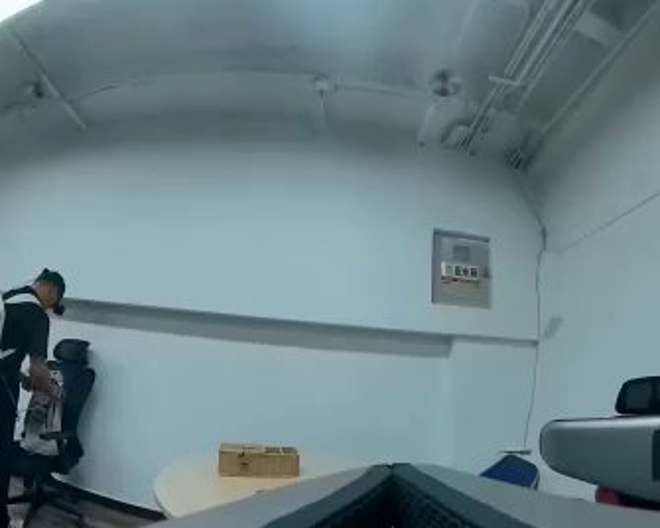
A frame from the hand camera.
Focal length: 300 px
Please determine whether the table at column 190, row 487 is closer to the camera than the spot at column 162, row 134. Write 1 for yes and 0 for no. 1
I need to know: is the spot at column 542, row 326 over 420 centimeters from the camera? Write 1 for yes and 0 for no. 0
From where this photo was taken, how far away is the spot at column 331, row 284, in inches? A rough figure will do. About 73 inches.
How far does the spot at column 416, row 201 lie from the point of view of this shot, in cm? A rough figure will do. About 209 centimeters.
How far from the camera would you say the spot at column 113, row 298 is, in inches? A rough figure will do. About 72 inches.
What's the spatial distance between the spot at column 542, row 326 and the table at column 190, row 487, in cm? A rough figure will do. About 225 centimeters.
